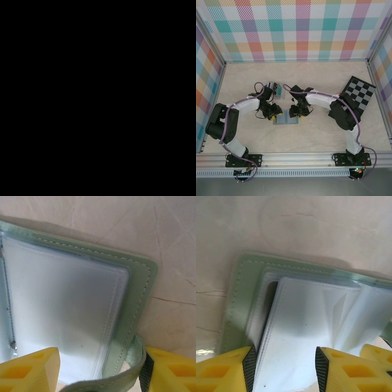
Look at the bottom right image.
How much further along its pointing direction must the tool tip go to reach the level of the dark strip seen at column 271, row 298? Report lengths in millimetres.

Estimated 12 mm.

